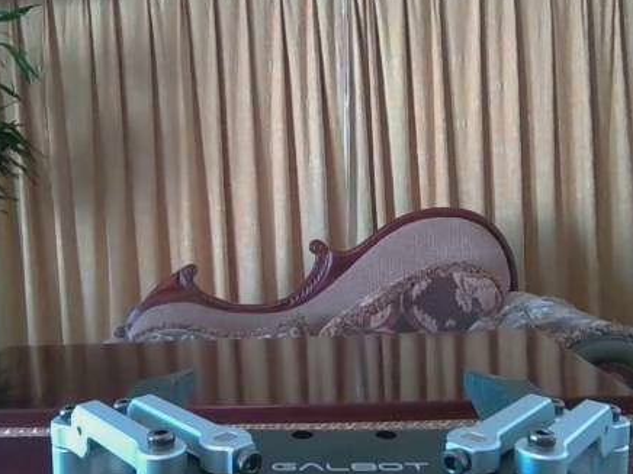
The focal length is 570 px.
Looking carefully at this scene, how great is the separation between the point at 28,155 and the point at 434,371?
7.849 feet

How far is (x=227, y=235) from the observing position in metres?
2.99

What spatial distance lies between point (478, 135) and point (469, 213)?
705 millimetres

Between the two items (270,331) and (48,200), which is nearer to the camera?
(270,331)

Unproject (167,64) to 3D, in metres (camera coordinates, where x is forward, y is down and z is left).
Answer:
(2.975, -0.906, 0.779)

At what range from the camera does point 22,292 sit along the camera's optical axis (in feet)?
10.01

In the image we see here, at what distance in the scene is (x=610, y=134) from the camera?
9.496ft

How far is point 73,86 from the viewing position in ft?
9.85

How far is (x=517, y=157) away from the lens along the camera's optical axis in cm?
289.9

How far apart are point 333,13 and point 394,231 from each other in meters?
1.25

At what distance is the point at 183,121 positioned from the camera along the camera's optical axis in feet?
9.78

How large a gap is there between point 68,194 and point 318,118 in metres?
1.40

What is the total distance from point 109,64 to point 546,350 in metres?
2.72

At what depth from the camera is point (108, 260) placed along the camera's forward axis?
3.04 m

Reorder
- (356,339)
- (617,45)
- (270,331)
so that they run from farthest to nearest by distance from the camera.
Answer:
1. (617,45)
2. (270,331)
3. (356,339)

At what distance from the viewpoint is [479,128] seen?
292.4 centimetres

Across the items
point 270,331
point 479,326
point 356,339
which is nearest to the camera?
point 356,339

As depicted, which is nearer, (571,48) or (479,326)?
(479,326)

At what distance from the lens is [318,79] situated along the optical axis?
9.598ft

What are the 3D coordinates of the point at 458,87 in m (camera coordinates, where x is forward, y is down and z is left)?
(2.932, -0.763, -0.722)

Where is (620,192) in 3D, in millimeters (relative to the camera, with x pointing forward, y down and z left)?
(2896, -227, -1535)

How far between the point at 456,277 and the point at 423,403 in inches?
54.50

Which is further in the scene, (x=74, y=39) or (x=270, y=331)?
(x=74, y=39)
